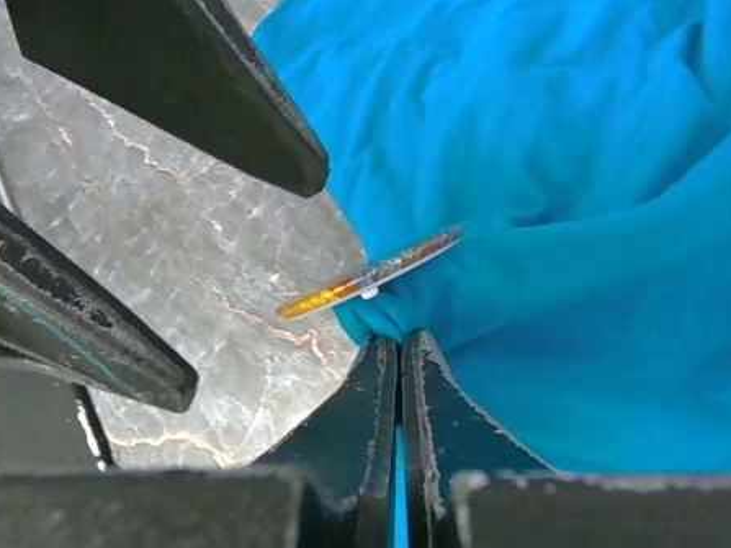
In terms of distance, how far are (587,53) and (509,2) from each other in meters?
0.05

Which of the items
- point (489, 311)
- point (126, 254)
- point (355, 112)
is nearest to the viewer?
point (489, 311)

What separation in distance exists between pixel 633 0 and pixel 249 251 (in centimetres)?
20.3

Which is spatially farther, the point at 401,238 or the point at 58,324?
the point at 401,238

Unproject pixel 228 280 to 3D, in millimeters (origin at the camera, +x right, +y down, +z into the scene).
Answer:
(-64, 3, 338)

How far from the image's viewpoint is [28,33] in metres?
0.16

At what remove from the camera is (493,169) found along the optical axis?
0.844 ft

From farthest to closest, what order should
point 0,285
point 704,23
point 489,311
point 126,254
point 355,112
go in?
point 126,254
point 355,112
point 704,23
point 489,311
point 0,285

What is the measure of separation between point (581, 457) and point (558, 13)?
0.19 meters

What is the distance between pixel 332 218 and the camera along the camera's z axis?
1.068ft

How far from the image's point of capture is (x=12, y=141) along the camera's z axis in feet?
1.36

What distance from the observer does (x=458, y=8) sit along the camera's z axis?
1.062 ft

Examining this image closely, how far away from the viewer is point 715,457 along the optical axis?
0.711 ft

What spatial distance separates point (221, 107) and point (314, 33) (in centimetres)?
22.0

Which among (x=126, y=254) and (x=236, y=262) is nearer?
(x=236, y=262)

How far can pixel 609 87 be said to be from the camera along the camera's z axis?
25.9 centimetres

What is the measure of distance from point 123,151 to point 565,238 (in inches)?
10.02

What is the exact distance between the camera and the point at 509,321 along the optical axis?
0.782 ft

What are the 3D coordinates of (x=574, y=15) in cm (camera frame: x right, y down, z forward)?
(9.0, -11.1, 29.6)

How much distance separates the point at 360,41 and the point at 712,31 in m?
0.16

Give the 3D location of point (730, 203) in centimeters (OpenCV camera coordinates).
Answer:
(12.0, -2.3, 22.4)

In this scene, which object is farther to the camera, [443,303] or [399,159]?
[399,159]

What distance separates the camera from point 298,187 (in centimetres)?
15.6
